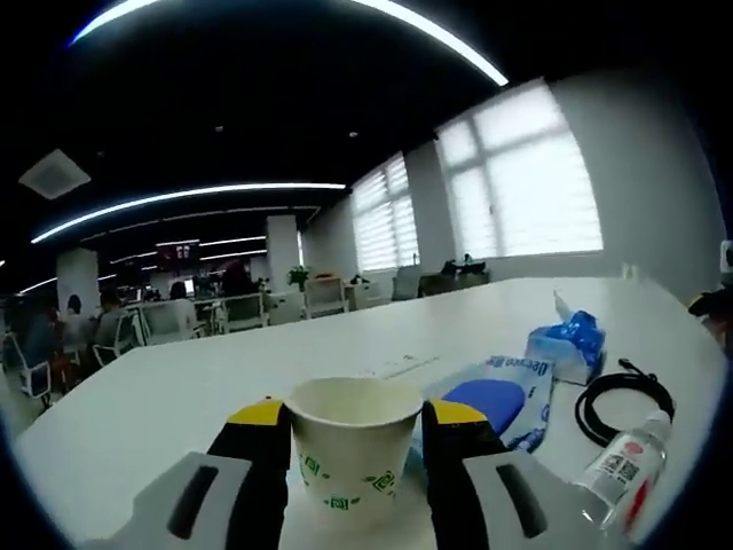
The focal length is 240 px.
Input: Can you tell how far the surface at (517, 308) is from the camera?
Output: 0.618 meters
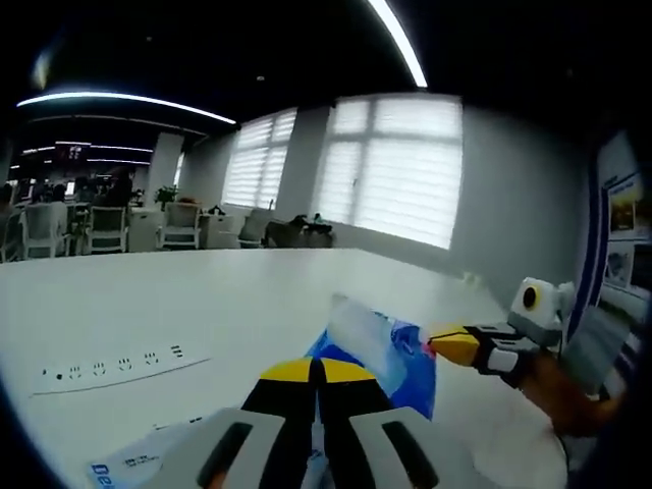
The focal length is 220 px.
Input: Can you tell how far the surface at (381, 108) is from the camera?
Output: 1.974 meters
